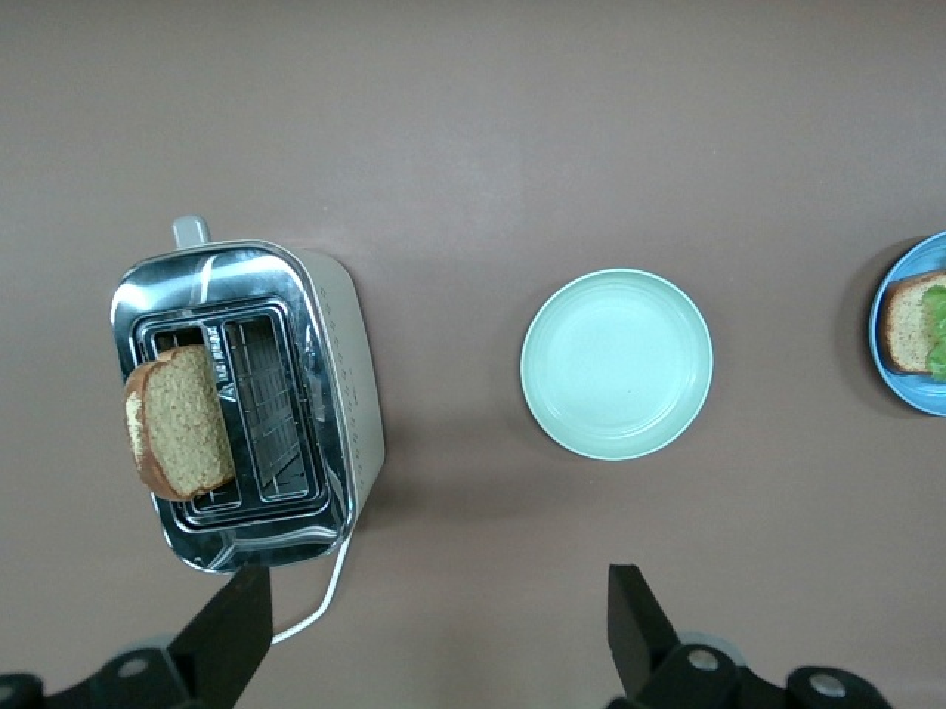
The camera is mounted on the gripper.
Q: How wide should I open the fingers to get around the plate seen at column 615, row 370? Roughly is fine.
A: 20 centimeters.
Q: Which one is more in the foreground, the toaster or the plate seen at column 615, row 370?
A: The toaster.
